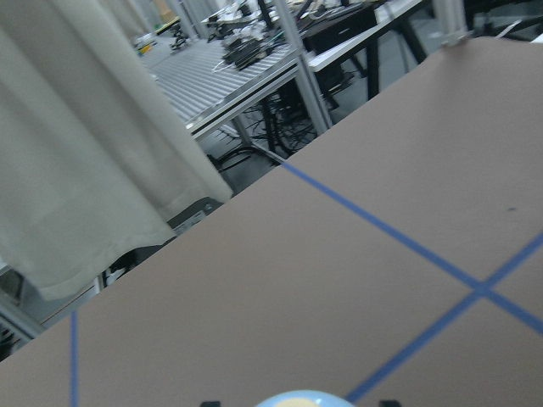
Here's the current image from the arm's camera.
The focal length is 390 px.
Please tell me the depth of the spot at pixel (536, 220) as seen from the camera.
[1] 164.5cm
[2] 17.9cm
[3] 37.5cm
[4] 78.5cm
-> 3
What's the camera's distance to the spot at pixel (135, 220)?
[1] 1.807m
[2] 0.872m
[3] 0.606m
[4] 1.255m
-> 2
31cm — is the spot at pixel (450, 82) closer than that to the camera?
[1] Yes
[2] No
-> 2
